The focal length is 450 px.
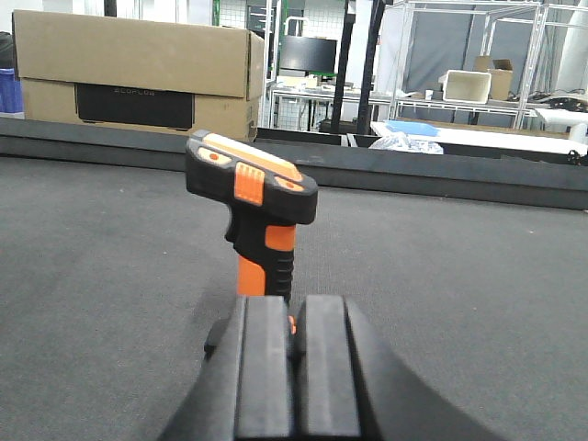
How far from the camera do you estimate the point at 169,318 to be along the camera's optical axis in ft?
1.423

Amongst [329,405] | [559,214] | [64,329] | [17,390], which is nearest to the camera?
[329,405]

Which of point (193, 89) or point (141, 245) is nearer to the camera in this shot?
point (141, 245)

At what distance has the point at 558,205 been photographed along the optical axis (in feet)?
2.980

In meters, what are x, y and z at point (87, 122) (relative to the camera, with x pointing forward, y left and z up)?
(0.956, 0.431, 0.174)

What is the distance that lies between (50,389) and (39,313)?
0.112 meters

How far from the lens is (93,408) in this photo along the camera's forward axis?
0.319 meters

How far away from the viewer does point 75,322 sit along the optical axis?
0.413 metres

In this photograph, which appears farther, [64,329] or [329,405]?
[64,329]

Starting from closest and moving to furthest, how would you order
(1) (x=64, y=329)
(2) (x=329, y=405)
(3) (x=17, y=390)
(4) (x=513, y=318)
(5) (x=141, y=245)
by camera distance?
(2) (x=329, y=405)
(3) (x=17, y=390)
(1) (x=64, y=329)
(4) (x=513, y=318)
(5) (x=141, y=245)

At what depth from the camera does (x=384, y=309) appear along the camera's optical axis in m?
0.480

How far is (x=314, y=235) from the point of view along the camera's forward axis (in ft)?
2.201

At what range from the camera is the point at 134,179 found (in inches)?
34.34

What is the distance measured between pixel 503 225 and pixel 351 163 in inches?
11.84

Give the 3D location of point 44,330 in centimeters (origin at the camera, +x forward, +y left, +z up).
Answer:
(39.9, 21.7, -10.8)

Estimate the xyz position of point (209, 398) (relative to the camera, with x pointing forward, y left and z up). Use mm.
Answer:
(79, 15, -33)

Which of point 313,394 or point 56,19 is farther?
point 56,19

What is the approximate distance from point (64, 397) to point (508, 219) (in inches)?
29.06

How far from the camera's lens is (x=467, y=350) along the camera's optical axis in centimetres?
41.8

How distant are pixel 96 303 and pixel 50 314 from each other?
0.040 metres

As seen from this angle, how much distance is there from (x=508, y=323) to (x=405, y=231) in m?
0.264

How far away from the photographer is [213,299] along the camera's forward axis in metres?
0.472

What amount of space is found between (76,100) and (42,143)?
4.54 inches
